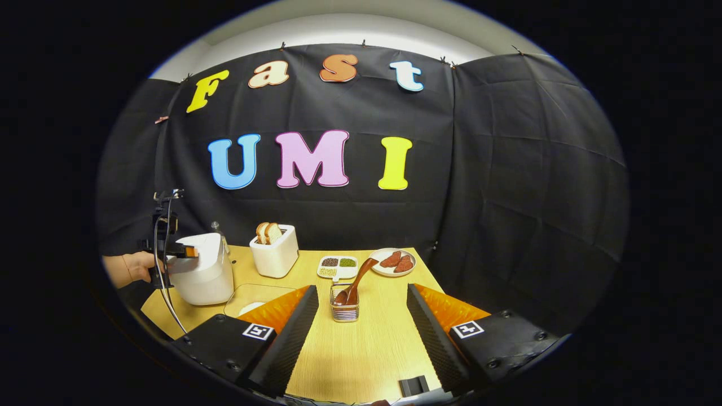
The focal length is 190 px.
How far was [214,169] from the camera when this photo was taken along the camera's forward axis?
0.740 metres

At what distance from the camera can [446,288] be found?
0.937 m

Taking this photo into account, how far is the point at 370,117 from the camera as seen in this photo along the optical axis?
2.665ft

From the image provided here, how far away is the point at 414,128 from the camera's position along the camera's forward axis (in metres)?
0.851

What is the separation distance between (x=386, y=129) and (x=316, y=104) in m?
0.388

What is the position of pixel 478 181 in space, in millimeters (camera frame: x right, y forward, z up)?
(596, 775, 147)

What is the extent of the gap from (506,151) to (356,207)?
0.819 metres

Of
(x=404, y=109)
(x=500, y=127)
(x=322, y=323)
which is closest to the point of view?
(x=322, y=323)

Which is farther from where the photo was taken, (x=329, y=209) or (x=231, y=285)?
(x=329, y=209)

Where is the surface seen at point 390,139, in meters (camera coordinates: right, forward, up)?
(0.146, 0.851, 0.388)

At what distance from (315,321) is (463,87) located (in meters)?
1.446

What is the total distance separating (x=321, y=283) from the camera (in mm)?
591

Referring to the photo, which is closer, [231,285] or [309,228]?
[231,285]

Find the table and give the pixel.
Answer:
(366, 349)

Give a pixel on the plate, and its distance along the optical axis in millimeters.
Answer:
[393, 261], 711 millimeters

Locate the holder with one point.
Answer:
(344,309)

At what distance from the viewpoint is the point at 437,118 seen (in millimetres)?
852

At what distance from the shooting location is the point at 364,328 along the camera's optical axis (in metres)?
0.392

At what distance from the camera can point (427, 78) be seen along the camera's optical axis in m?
0.779

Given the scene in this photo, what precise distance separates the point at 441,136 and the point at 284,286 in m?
1.111
